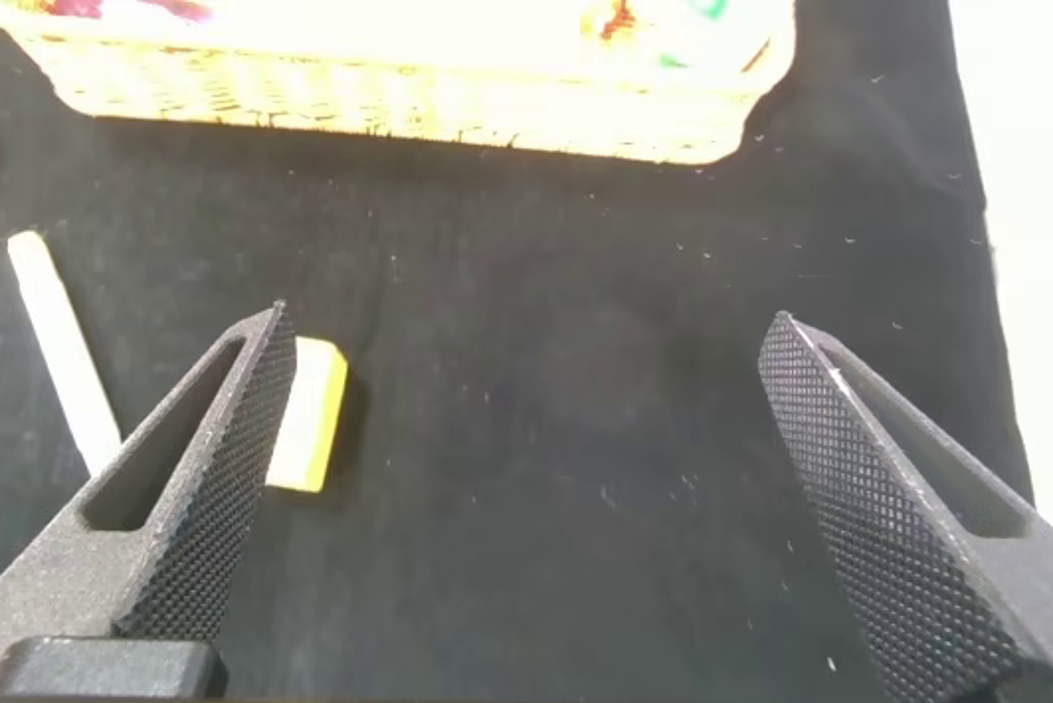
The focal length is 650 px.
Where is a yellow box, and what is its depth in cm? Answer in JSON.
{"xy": [305, 412], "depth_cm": 29.2}
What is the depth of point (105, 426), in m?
0.32
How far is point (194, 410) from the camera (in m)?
0.10
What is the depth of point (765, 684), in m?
0.29
